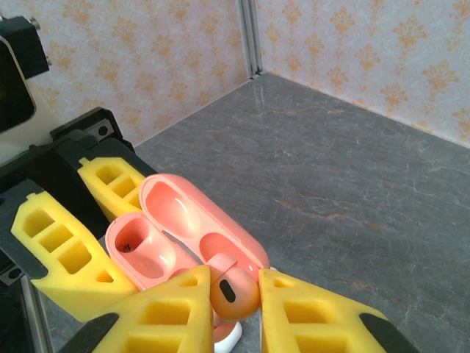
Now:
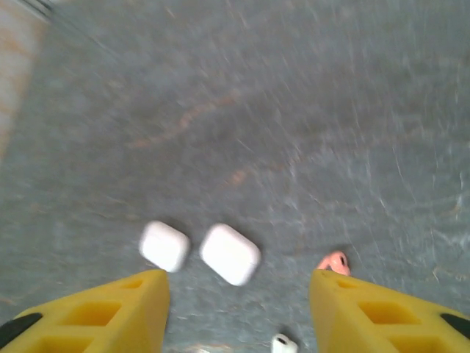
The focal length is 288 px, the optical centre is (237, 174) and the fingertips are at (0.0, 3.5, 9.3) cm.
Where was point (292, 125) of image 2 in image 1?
[421, 281]
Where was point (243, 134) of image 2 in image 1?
[377, 259]
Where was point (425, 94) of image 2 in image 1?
out of view
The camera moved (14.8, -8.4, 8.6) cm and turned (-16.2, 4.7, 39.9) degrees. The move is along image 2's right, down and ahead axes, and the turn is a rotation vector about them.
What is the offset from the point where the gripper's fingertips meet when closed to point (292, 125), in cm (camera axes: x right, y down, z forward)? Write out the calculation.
Match in image 1: (421, 281)
Lens distortion: small
Corrected for the turn = (421, 281) rotated by (16.2, -4.7, -39.9) degrees = (388, 73)
Parallax in x = 388 - 292 = 96 px
Pixels from centre = 388 - 237 = 151 px
Depth = (focal length * move right - pixels from centre * move ahead) / parallax = (288 * 14.8 - 151 * 8.6) / 96 = (4262.4 - 1298.6) / 96 = 2963.8 / 96 = 30.9 cm
Right of the camera = (x - centre x) * depth / focal length = (292 - 237) * 30.9 / 288 = 5.9 cm
Down from the camera = (y - centre y) * depth / focal length = (125 - 174) * 30.9 / 288 = -5.3 cm
From the fingertips = (right, down, depth) - fingertips = (5.9, -5.3, 30.9) - (0.0, 3.5, 9.3) = (5.9, -8.8, 21.6) cm
Would the fingertips close on that exact spot? no
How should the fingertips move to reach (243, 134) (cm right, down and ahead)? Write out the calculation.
Match in image 1: (377, 259)
Lens distortion: small
Corrected for the turn = (377, 259) rotated by (16.2, -4.7, -39.9) degrees = (345, 83)
Parallax in x = 345 - 243 = 102 px
Pixels from centre = 345 - 237 = 108 px
Depth = (focal length * move right - pixels from centre * move ahead) / parallax = (288 * 14.8 - 108 * 8.6) / 102 = (4262.4 - 928.8) / 102 = 3333.6 / 102 = 32.7 cm
Right of the camera = (x - centre x) * depth / focal length = (243 - 237) * 32.7 / 288 = 0.7 cm
Down from the camera = (y - centre y) * depth / focal length = (134 - 174) * 32.7 / 288 = -4.5 cm
From the fingertips = (right, down, depth) - fingertips = (0.7, -4.5, 32.7) - (0.0, 3.5, 9.3) = (0.7, -8.0, 23.4) cm
Would the fingertips close on that exact spot? no
